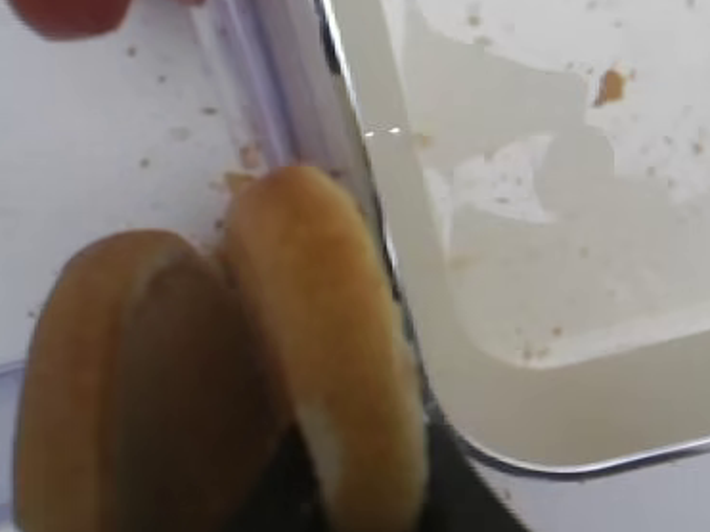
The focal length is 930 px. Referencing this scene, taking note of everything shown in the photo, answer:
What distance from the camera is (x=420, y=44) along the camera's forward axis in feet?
0.55

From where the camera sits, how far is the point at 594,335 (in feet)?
0.62

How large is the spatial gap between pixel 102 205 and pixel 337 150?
4.6 cm

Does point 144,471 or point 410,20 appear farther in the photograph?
point 410,20

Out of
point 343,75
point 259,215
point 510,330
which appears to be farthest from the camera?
point 510,330

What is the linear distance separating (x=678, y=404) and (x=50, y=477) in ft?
0.40

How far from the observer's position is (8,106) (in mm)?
171

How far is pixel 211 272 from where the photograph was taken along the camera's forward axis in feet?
0.50

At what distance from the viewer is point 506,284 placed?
185 mm

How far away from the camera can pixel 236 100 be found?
17.2 cm

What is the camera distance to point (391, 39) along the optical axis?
16.6cm

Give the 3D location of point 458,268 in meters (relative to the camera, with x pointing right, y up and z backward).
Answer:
(0.020, -0.001, -0.184)

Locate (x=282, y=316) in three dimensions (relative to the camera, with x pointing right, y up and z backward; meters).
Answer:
(-0.008, -0.006, -0.102)

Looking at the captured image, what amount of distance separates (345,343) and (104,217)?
0.10 metres

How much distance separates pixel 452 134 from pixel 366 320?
0.269 feet

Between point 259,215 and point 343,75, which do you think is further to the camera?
point 343,75

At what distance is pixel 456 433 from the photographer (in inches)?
6.83

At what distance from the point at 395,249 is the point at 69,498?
3.55 inches

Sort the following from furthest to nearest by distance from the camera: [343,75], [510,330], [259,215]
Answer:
[510,330] → [343,75] → [259,215]

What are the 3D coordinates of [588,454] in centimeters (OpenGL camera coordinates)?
(4.4, -3.5, -17.5)

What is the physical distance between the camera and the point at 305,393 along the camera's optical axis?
9.8cm

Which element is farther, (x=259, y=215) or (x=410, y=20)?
(x=410, y=20)

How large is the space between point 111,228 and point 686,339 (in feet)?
0.38
